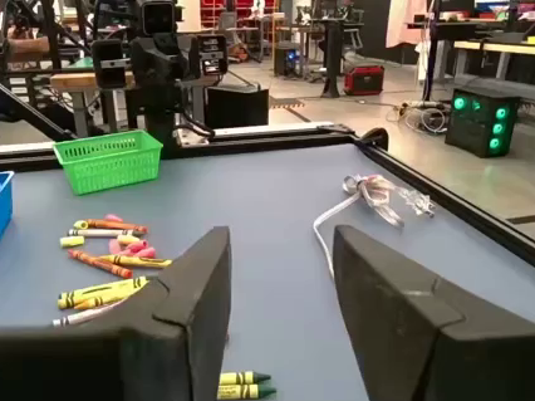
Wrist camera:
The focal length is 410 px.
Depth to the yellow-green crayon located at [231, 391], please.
The distance between the lens and the yellow-green crayon located at [231, 391] is 27.7 centimeters.
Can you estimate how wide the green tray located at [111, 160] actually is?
The true width of the green tray located at [111, 160] is 13.5 centimeters.
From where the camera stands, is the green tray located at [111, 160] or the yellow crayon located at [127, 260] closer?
Out of the green tray located at [111, 160] and the yellow crayon located at [127, 260], closest to the camera is the yellow crayon.
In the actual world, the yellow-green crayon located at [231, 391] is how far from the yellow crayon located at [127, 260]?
The Euclidean distance from the yellow-green crayon located at [231, 391] to the yellow crayon located at [127, 260] measures 19.4 centimeters.
